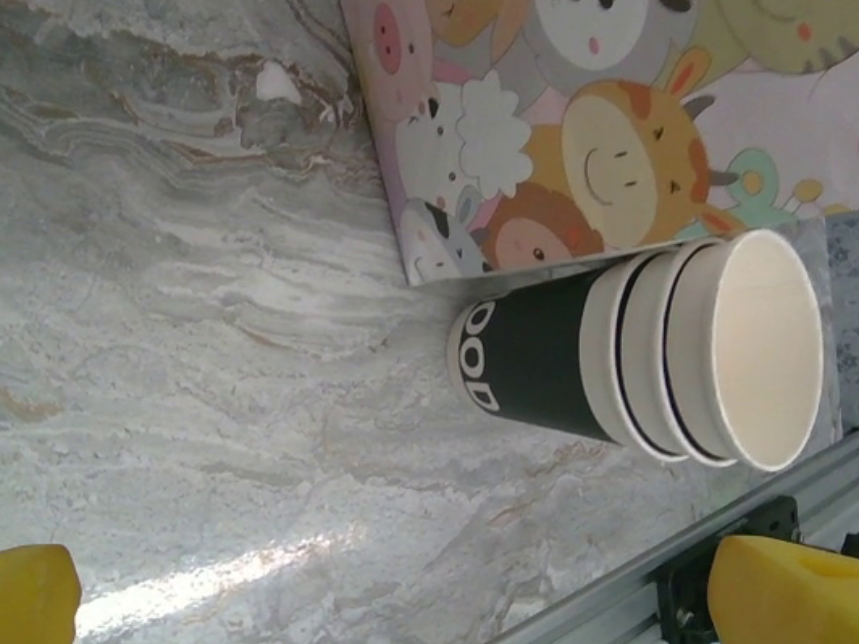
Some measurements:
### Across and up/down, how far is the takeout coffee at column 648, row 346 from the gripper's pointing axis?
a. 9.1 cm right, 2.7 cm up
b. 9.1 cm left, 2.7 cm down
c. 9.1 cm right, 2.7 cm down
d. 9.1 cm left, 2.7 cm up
c

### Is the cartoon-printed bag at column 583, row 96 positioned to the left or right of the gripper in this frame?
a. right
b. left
a

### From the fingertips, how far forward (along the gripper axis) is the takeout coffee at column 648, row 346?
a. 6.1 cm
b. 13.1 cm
b

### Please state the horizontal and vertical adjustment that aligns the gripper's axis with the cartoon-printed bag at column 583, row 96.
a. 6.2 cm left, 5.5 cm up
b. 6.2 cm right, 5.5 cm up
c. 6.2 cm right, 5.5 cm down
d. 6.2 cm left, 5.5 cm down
b

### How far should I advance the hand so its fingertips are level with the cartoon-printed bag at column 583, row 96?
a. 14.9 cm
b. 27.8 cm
a

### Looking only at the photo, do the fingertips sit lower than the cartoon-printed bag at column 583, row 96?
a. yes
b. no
a

